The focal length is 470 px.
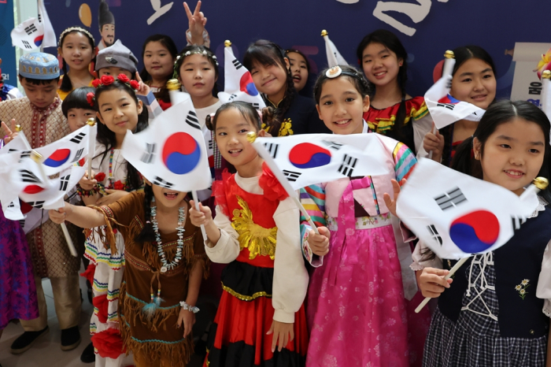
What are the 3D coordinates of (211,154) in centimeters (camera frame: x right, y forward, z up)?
(-36, 264, 16)

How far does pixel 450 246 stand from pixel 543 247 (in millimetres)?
365

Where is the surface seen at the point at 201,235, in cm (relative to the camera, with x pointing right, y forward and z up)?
(-35, 221, -25)

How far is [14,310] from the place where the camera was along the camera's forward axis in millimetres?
2725

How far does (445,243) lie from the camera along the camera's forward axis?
4.41 ft

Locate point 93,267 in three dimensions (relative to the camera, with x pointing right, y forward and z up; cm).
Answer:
(-102, 260, -47)

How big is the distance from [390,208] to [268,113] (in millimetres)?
943

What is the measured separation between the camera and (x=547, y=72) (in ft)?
5.85

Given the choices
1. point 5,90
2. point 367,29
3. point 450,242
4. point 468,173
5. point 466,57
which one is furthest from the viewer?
point 5,90

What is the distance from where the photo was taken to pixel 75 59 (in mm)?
3492

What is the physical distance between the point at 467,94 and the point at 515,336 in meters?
1.14

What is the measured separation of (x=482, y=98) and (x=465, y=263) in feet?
3.04

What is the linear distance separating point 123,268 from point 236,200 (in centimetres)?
83

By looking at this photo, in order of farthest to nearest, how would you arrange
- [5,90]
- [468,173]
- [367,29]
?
[5,90], [367,29], [468,173]

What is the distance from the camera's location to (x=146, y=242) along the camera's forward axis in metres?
2.18

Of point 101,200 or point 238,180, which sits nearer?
point 238,180

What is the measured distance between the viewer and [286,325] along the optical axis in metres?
1.90

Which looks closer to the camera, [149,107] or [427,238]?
[427,238]

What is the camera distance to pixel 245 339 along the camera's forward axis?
6.57 ft

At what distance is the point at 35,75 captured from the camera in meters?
2.87

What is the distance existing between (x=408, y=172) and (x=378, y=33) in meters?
0.97

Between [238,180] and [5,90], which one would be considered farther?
[5,90]

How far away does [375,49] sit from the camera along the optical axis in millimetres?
2443
